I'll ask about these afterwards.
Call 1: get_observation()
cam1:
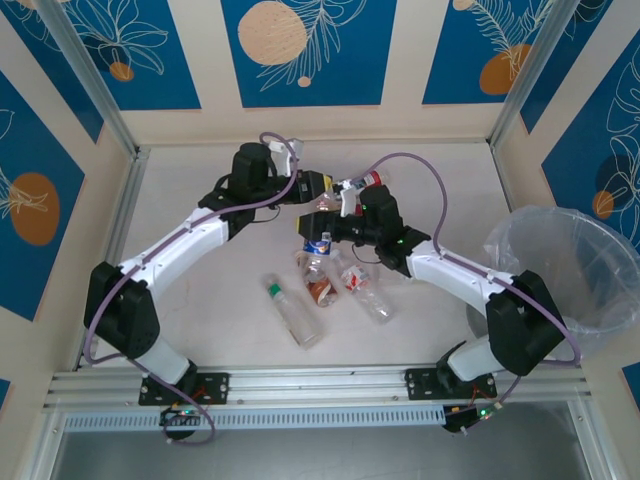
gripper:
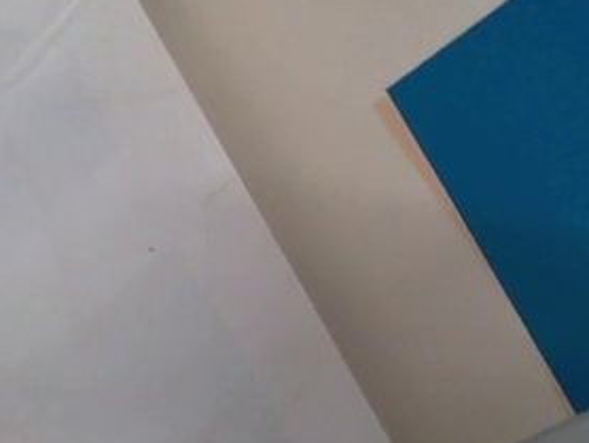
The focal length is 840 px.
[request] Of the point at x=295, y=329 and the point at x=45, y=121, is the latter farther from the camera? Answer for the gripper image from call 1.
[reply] No
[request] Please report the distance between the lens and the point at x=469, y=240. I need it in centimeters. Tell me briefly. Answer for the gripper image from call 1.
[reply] Around 67.6 centimeters.
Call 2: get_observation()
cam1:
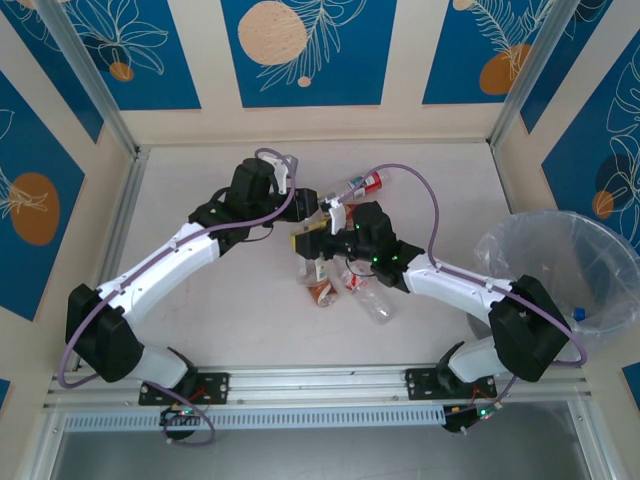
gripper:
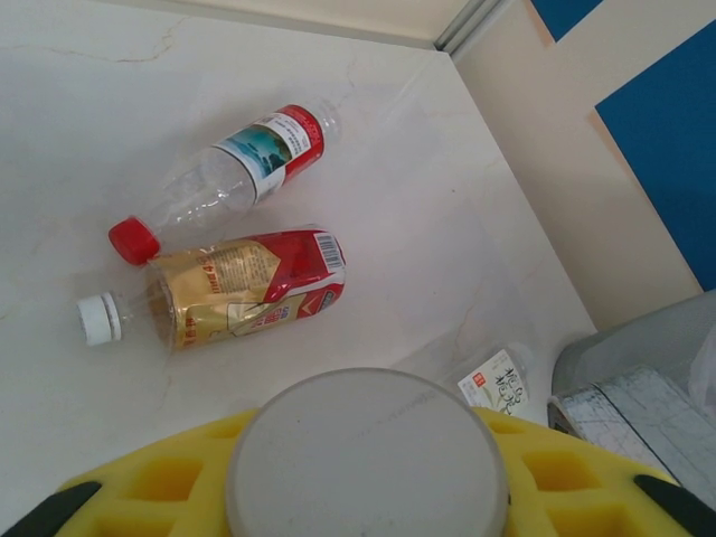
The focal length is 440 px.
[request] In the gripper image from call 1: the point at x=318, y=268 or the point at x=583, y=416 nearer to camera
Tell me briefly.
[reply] The point at x=583, y=416.
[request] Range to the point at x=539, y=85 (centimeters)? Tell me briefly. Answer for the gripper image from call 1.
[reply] 63.9 centimeters.
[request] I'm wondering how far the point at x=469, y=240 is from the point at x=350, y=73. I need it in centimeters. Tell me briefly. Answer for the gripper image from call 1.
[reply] Close to 16.5 centimeters.
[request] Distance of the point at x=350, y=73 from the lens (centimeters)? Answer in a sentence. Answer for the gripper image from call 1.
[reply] The depth is 70.3 centimeters.
